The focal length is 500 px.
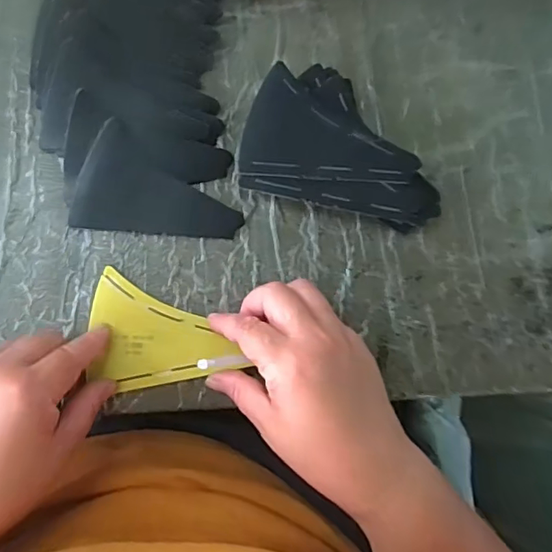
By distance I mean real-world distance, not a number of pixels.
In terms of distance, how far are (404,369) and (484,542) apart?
0.100m

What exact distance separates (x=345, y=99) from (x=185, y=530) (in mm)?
313

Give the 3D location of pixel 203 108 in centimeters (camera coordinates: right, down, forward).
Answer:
(-5.6, -12.9, 36.3)

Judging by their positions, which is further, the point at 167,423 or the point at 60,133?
the point at 167,423

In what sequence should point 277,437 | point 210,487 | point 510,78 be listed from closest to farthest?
point 277,437, point 210,487, point 510,78

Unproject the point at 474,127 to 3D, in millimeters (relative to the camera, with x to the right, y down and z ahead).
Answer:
(149, -120, 411)

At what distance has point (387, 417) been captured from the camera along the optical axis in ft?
1.074

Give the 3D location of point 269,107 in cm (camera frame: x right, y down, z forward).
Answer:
(-0.6, -12.2, 34.9)

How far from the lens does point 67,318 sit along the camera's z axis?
34.1 centimetres

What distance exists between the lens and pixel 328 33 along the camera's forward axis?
15.39 inches

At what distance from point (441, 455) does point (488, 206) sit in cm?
21.7

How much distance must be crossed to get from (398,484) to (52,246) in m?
0.257

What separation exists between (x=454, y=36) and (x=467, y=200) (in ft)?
0.443

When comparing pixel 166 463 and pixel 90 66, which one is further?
pixel 166 463

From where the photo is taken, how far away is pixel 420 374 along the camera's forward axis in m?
0.390

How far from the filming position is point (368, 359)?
13.17 inches

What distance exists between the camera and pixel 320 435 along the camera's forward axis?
0.302 metres

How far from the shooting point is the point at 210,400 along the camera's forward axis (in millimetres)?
358

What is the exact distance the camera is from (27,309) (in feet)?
1.095

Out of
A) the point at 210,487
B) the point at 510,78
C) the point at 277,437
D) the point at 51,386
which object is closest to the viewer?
the point at 51,386

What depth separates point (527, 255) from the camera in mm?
412

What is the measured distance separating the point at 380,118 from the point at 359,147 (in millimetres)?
55
